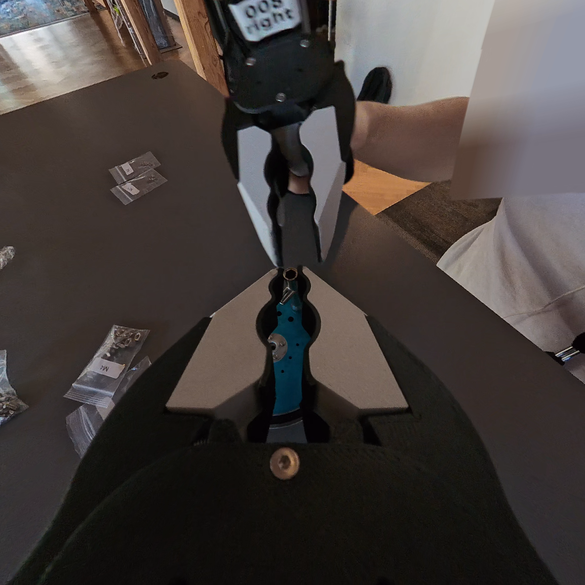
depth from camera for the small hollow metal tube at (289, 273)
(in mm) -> approx. 145 mm
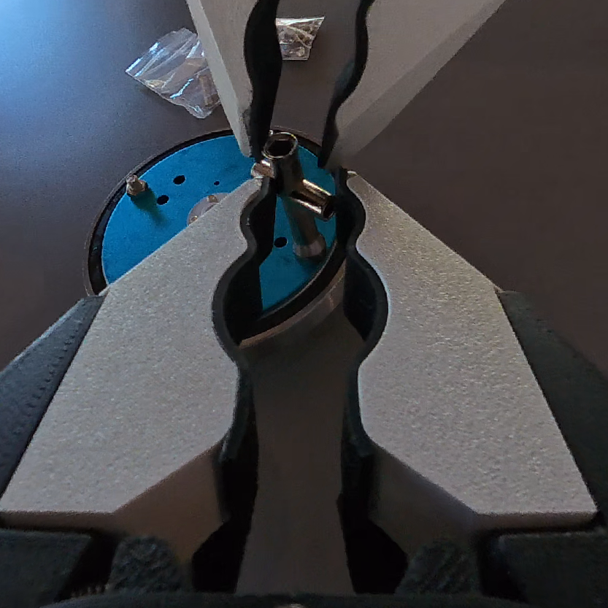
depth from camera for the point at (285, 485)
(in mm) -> approx. 172 mm
